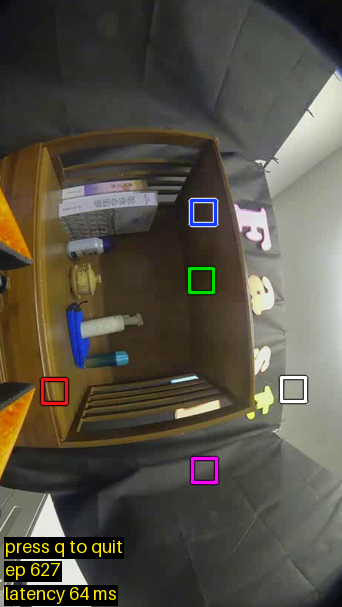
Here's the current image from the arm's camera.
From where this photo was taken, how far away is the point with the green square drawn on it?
Estimated at 639 millimeters.
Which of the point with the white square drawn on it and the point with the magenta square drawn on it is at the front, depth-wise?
That's the point with the magenta square drawn on it.
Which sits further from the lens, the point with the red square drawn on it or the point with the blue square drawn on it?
Looks like the point with the blue square drawn on it.
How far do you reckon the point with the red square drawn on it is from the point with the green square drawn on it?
Around 479 millimeters.
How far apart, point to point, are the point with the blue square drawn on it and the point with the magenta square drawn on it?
Close to 1225 millimeters.
